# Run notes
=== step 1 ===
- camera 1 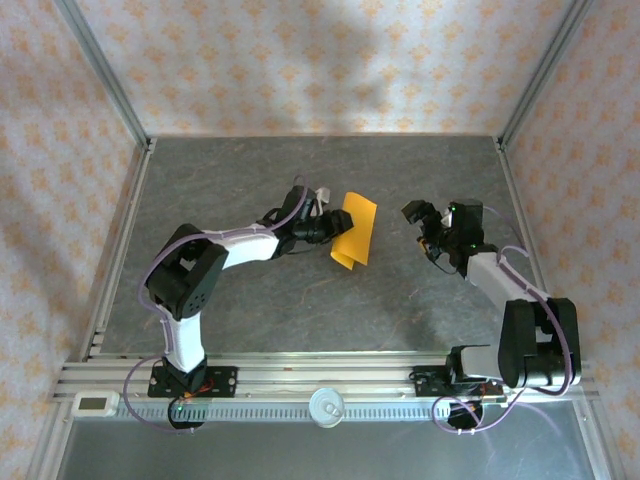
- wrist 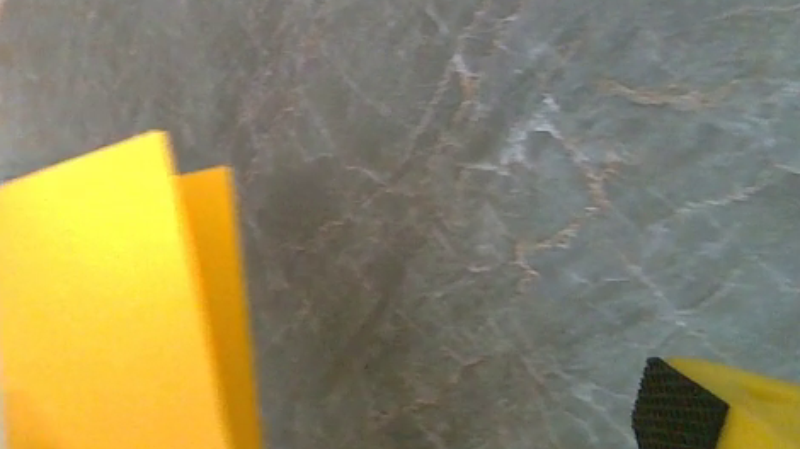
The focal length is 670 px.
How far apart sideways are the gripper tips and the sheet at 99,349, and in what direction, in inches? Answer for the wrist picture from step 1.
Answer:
2.4 inches left
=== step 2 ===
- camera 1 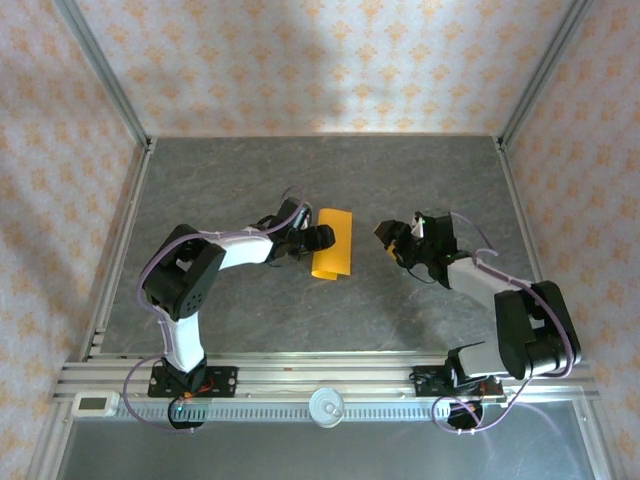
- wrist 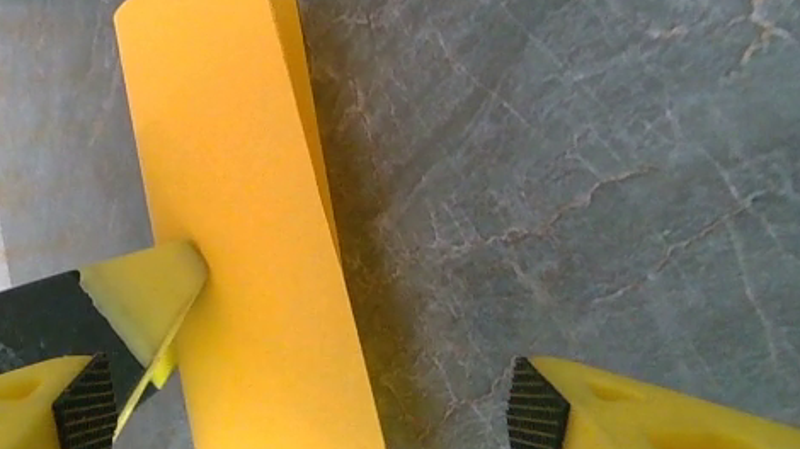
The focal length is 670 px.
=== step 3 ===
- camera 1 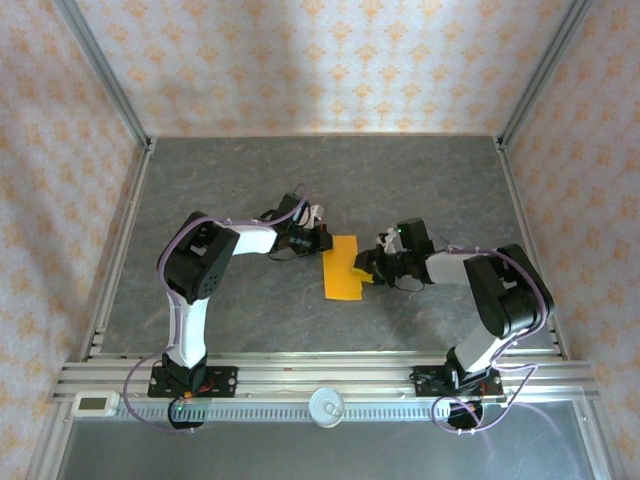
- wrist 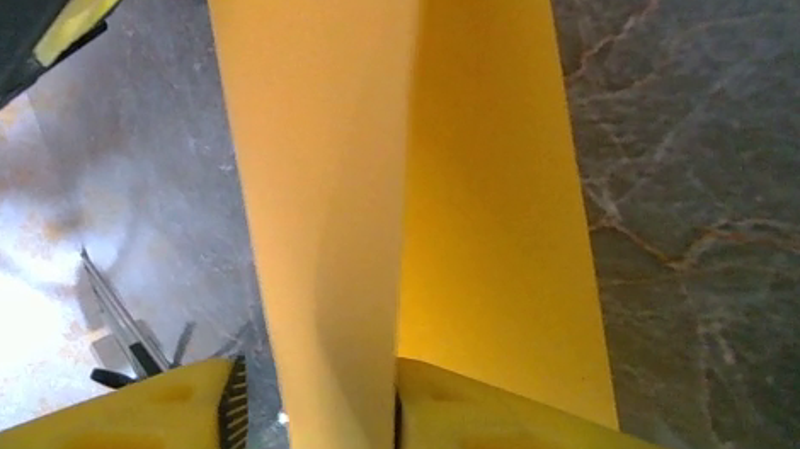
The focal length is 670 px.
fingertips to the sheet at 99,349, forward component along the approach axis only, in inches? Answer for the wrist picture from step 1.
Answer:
Approx. 3.1 inches
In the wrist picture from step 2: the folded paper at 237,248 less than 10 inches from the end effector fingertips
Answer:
Yes
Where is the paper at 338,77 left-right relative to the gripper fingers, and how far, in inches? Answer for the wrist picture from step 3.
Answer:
0.2 inches right
